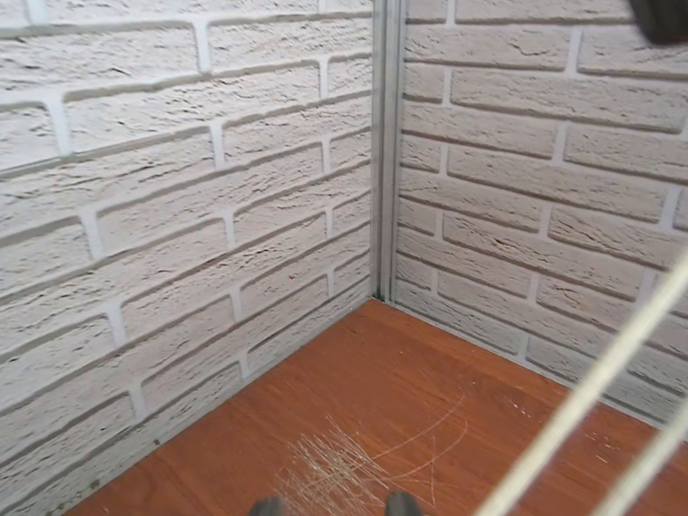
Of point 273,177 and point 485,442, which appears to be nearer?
point 485,442

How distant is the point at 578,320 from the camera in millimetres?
592

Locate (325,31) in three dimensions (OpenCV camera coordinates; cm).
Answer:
(-2.4, -25.8, 55.7)

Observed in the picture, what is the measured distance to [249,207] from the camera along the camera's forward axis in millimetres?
544

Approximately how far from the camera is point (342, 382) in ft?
1.897

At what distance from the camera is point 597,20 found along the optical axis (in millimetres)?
466

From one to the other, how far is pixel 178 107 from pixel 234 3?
114mm

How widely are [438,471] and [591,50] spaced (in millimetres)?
431

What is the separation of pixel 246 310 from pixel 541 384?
1.226 ft

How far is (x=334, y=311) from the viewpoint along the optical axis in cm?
72.5

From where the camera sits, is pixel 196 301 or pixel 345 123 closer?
pixel 196 301

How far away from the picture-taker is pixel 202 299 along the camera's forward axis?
528mm

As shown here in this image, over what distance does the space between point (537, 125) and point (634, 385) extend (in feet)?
1.042

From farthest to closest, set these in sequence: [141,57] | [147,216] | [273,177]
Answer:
1. [273,177]
2. [147,216]
3. [141,57]

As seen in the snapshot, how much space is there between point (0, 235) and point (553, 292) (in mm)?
595

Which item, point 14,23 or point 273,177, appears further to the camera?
point 273,177

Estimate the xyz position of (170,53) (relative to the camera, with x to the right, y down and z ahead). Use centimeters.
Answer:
(-16.2, -17.7, 42.2)

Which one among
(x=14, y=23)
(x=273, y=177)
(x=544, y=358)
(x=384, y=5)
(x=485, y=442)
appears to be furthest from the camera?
(x=544, y=358)

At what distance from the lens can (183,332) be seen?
521mm

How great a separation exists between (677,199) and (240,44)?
1.548ft

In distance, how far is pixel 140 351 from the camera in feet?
1.590

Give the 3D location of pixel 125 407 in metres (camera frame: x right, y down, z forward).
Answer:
(-0.233, 0.148, 0.488)

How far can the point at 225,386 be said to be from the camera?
0.591 meters
